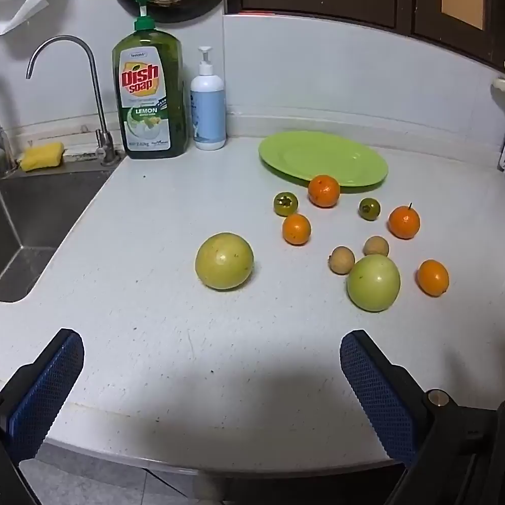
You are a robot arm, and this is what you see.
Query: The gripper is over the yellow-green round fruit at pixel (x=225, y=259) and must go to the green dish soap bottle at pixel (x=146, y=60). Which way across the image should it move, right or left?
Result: left
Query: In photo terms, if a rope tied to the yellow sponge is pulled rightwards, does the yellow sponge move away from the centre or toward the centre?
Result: toward the centre
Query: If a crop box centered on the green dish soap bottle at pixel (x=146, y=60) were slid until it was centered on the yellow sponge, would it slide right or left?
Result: left
